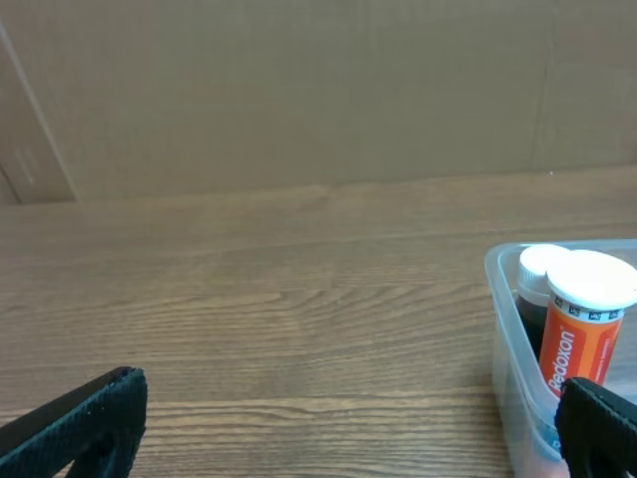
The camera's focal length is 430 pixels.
> From the camera, how far is the point at (431, 365) in inches? Digits only.
12.2
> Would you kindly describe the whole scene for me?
A clear plastic container sits at the right side of a wood-grained surface, holding an orange tube labelled "Pedoxon" and a dark bottle, both with white lids. A plain brown panel stands behind the surface, and two dark gripper fingers reach in from the lower corners. The rest of the surface is mostly empty.
> Out of the orange tube at pixel (584, 331) and the point at (39, 391), which one is the farther away?
point at (39, 391)
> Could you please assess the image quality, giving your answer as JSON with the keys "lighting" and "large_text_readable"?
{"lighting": "adequate", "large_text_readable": true}
> does the point at (584, 223) sit closer to the lens than the point at (368, 430) does
Reply YES or NO.
NO
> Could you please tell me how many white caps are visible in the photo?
There are two white caps visible.
